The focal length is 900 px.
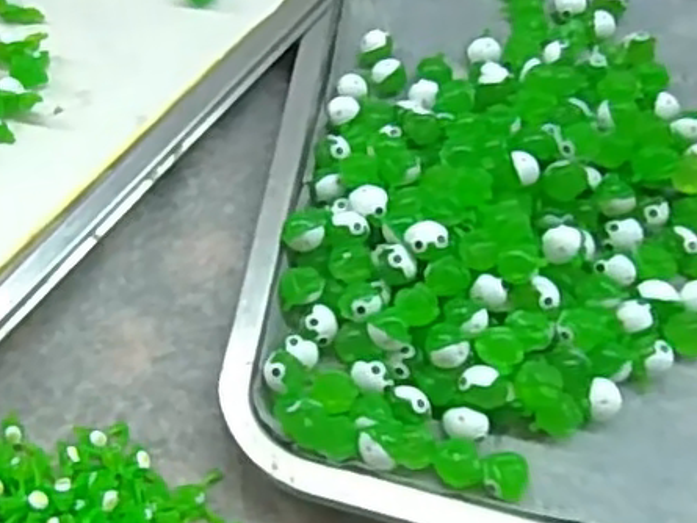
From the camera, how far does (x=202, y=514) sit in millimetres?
320

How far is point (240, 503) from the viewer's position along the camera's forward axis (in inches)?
12.91

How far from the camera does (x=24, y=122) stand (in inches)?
15.01

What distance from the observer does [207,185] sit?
1.273ft

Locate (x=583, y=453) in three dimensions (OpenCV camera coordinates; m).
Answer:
(0.077, 0.066, 0.363)

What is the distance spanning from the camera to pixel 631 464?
0.365 m

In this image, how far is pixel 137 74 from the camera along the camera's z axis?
41.0cm

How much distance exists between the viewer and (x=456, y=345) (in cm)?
34.8

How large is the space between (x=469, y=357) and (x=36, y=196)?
18.2cm

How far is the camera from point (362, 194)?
0.374 metres

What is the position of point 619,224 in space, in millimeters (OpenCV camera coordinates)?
(100, -17, 402)

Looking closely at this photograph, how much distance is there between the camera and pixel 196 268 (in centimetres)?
36.9

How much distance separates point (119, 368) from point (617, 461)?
7.08 inches

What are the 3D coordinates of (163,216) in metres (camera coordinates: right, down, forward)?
(-0.079, -0.019, 0.377)
